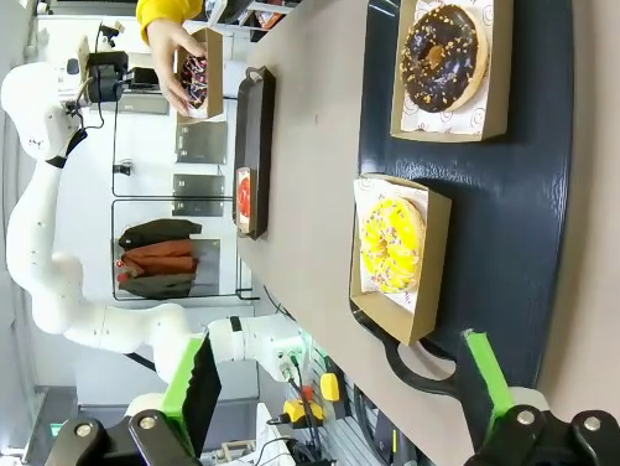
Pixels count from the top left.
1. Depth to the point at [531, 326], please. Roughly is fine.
Approx. 12 in.
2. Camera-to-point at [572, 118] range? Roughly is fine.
Approx. 10 in.
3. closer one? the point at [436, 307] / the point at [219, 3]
The point at [436, 307].
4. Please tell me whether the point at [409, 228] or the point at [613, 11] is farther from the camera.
The point at [409, 228].
